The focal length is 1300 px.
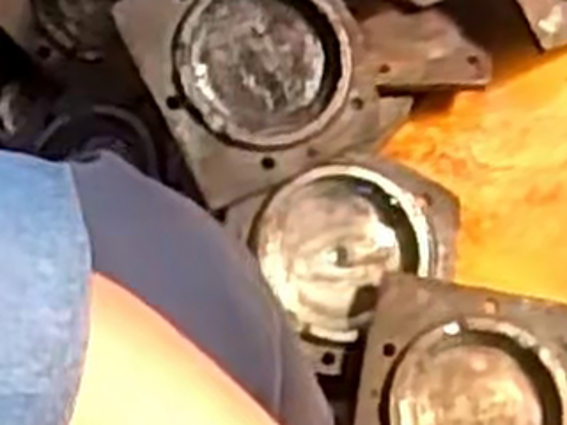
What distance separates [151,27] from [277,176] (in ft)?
0.464

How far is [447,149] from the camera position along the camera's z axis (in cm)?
105.8

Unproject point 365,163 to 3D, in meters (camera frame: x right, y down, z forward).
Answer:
(0.060, -0.035, 0.944)

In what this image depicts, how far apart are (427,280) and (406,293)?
18mm

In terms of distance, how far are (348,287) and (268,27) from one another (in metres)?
0.202

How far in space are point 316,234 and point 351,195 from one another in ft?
0.131

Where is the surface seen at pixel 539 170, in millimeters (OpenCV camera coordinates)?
(204, -33, 1034)

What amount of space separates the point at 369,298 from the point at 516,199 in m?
0.171

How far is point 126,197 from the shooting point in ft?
1.337

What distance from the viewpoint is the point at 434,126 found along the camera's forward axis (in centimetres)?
106.2

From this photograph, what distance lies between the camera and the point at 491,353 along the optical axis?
2.938ft

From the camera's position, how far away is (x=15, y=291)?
29.9cm

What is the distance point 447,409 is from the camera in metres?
0.883

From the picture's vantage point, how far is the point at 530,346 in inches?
35.14

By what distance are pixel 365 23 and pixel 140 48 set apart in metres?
0.226

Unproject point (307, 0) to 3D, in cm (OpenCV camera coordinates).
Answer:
(1.8, -15.9, 96.7)

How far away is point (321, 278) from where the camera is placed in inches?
36.44

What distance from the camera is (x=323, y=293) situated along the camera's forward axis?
92.2 centimetres
